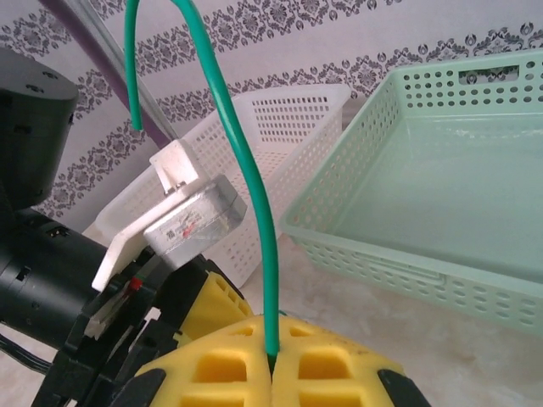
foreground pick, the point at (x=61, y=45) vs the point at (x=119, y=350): The point at (x=119, y=350).
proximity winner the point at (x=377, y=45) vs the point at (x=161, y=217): The point at (x=161, y=217).
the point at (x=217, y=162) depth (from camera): 582mm.
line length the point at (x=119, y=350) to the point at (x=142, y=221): 60mm.
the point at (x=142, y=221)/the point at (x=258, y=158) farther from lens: The point at (x=258, y=158).
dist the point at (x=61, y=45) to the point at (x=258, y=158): 502mm.
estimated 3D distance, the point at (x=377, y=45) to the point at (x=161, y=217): 478mm.
